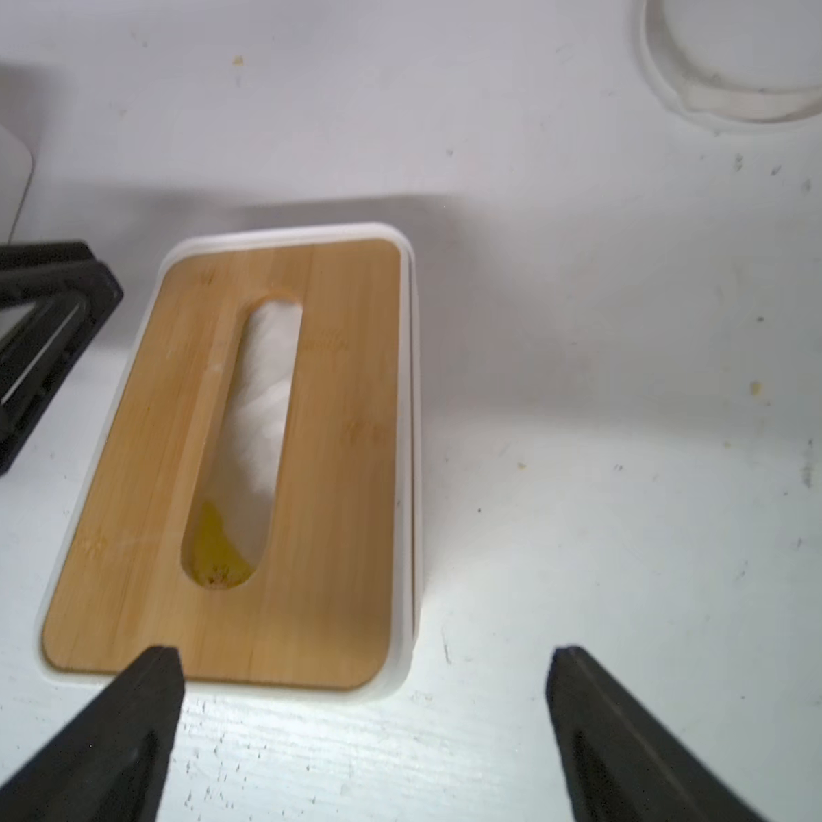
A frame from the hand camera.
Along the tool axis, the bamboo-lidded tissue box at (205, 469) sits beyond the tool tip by 3.1 in.
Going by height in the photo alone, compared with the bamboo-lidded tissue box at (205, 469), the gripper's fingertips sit lower.
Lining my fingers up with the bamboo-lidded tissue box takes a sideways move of 2.3 in left.
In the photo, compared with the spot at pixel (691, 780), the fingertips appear higher.
